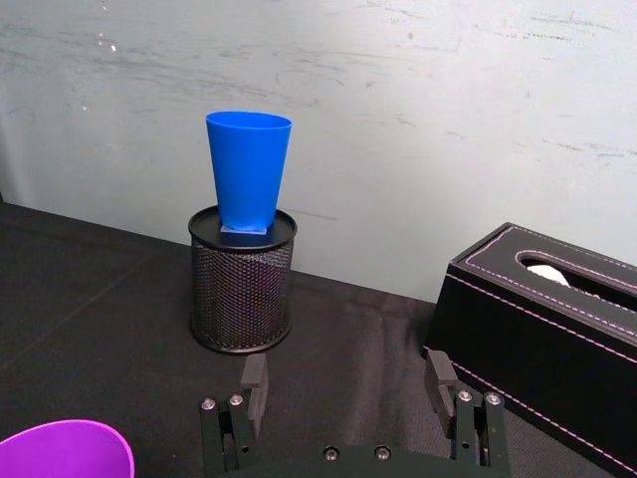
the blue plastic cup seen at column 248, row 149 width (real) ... 52 millimeters
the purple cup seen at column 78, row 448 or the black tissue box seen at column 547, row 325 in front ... the purple cup
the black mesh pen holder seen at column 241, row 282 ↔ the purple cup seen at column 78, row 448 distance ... 141 millimeters
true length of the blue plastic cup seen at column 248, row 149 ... 95 millimeters
